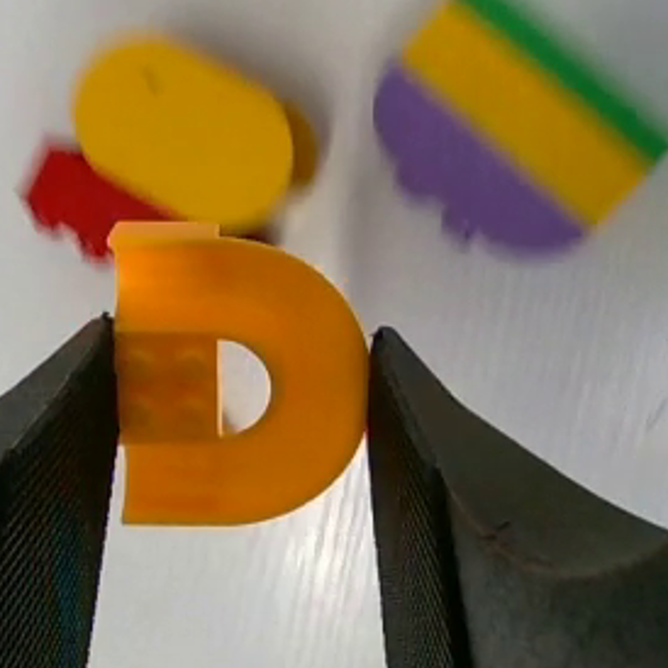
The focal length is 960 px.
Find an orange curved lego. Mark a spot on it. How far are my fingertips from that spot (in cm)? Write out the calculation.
Where the fingertips would meet: pixel (243, 344), depth ≈ 14.9 cm
Orange curved lego: pixel (196, 286), depth ≈ 14.1 cm
Ahead = object depth − fingertip depth = 14.1 − 14.9 = -0.8 cm
Right of the fingertips ≈ -0.7 cm
Down from the fingertips ≈ -0.9 cm
Straight-line distance = √(ahead² + right² + down²) = √((-0.8)² + (-0.7)² + (-0.9)²) = 1.4 cm
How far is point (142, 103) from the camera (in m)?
0.25
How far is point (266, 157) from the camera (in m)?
0.24
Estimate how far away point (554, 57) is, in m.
0.22
